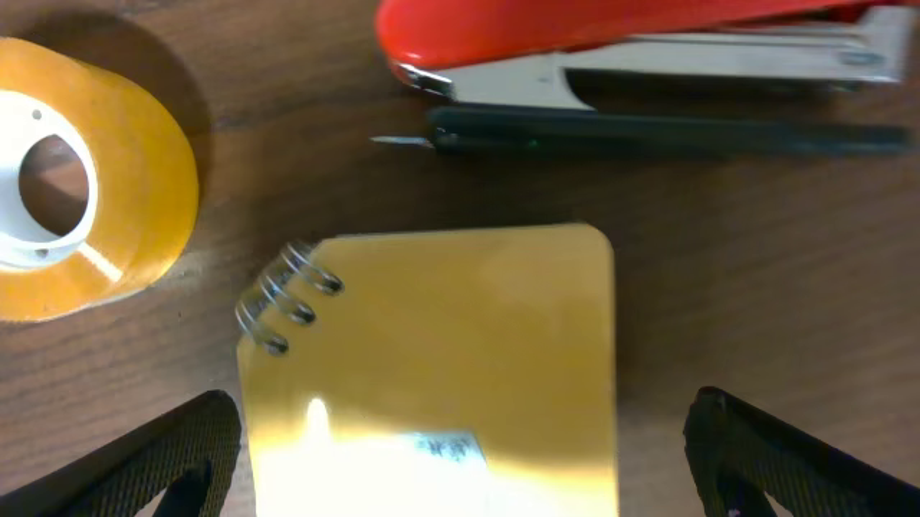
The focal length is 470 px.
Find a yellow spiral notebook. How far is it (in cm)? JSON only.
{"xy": [426, 349], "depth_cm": 9.6}
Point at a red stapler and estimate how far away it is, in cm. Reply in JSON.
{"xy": [486, 52], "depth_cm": 8.5}
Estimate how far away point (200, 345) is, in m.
0.112
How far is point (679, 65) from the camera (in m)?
0.087
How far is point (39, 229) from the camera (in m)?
0.102
